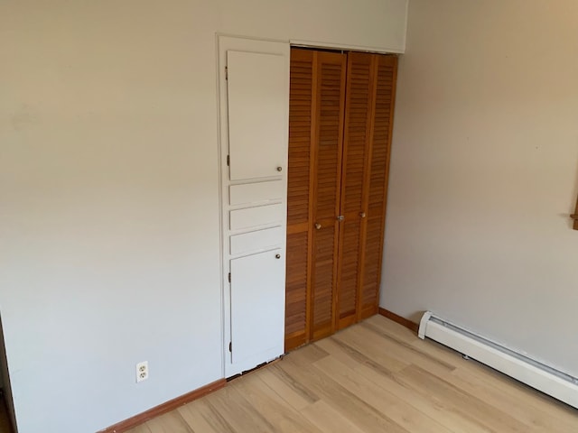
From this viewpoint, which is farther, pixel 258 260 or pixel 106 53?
pixel 258 260

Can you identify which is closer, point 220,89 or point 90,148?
point 90,148

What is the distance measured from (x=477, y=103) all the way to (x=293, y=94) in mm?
1102

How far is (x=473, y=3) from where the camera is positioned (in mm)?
2502

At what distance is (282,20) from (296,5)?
0.13 meters

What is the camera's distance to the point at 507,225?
99.3 inches

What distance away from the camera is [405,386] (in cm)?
252

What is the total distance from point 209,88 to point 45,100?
711mm

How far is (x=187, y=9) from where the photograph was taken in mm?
1935

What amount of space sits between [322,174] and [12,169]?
64.8 inches

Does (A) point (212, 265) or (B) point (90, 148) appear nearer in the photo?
(B) point (90, 148)

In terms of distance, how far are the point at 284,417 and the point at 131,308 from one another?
3.18 feet

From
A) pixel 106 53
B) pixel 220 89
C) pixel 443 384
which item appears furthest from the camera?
pixel 443 384

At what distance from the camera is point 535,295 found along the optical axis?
2.45 m

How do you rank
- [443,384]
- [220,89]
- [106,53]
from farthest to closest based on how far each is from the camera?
[443,384], [220,89], [106,53]

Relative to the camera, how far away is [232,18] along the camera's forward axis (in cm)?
208

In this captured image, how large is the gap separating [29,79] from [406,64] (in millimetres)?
2241

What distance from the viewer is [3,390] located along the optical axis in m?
2.30

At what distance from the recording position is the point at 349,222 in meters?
2.96

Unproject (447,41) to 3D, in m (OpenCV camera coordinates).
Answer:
(0.97, -1.08, 2.66)

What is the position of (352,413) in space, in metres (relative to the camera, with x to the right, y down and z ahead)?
(0.34, 1.05, 2.30)

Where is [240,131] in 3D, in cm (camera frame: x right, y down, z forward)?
(-25, -44, 222)

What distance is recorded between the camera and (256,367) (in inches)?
104
